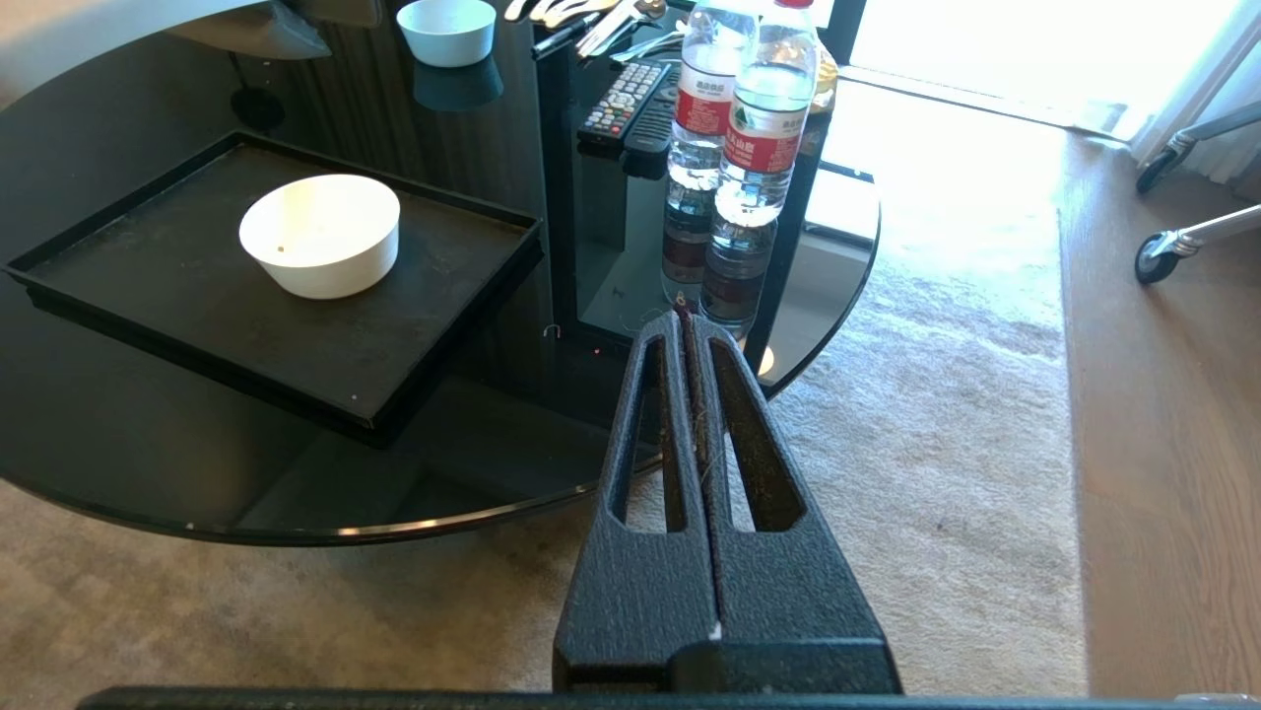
**In an upside-down mirrored copy of this picture, flipped only top to bottom, which half holds the tray at pixel 146,274: right or left?**
left

**If the camera swivels sideways, in which direction, left or right, is the white bowl at pixel 321,223 lost before it is ever centred?**
right

